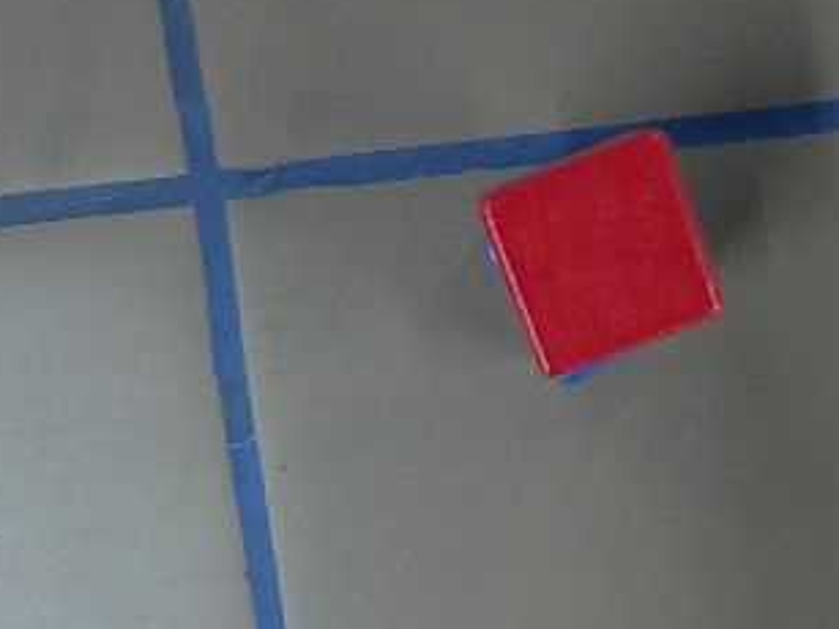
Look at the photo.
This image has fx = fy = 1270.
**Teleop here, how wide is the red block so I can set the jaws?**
It's about 4.9 centimetres across.

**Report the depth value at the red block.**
Roughly 31.8 centimetres from the viewpoint.

